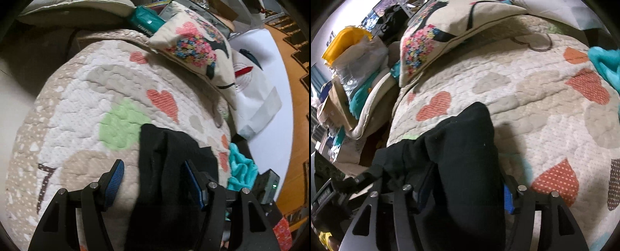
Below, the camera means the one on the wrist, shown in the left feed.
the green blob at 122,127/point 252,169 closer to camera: green blob at 122,127
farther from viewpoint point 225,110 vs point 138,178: point 225,110
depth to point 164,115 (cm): 23.8
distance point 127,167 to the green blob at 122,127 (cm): 5.6
